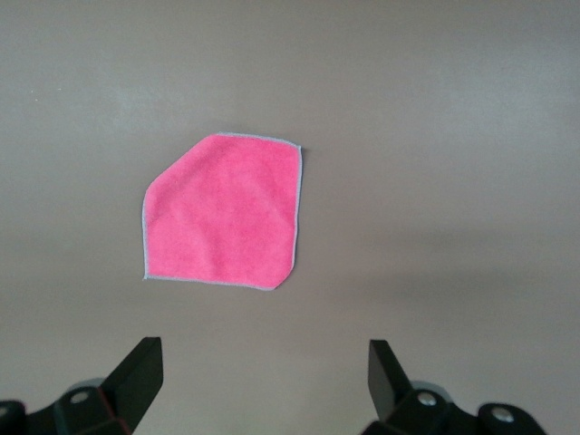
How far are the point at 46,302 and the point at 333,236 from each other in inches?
18.90

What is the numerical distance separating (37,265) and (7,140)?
196 mm

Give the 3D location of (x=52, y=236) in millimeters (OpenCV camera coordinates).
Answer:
(-379, 27, 549)

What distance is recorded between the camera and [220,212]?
0.539m

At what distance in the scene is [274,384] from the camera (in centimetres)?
59.3

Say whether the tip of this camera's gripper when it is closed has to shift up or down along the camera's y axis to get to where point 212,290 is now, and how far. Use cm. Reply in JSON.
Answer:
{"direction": "down", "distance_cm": 5.5}

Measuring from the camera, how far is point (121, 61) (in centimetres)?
50.1

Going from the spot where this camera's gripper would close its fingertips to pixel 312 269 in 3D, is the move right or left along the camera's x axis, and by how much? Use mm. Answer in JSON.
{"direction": "right", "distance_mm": 42}

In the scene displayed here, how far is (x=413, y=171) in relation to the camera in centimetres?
52.7

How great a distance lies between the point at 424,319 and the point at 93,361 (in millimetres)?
557

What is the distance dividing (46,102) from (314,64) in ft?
1.305

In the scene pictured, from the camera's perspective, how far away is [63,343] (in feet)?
1.912

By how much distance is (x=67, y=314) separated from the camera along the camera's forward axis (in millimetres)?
573

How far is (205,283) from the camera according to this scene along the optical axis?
561 mm

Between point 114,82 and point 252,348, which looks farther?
point 252,348

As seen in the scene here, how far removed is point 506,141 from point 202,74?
1.502 ft

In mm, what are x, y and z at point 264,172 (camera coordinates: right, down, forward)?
(-42, -69, 526)

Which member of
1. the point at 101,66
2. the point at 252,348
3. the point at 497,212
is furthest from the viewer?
the point at 252,348

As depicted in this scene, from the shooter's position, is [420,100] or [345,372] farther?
[345,372]

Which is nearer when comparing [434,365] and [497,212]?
[497,212]

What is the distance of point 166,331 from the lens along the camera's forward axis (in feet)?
1.894

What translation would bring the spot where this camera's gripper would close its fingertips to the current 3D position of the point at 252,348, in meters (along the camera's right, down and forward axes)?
(-0.056, 0.156, 0.418)

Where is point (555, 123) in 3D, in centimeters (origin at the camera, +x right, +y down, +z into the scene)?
(38.8, -14.1, 51.2)

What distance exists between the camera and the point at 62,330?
0.578m

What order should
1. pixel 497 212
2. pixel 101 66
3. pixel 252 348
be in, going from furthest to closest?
pixel 252 348
pixel 497 212
pixel 101 66

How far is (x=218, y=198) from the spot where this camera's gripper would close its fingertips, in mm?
396

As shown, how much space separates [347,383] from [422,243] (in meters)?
0.269
